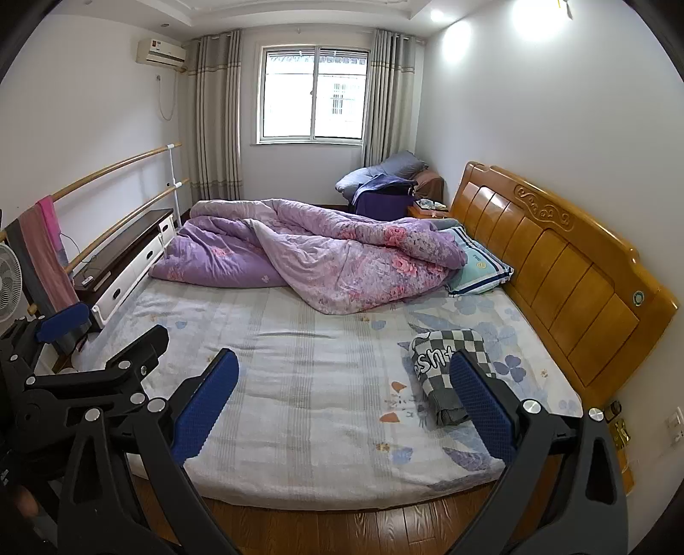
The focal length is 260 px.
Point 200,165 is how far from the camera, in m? approximately 2.977m
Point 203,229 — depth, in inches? approximately 59.2in
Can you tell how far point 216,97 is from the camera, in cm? approximately 247.6cm
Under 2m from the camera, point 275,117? no
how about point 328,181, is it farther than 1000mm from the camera yes
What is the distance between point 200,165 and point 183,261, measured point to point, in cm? approximately 253.1cm
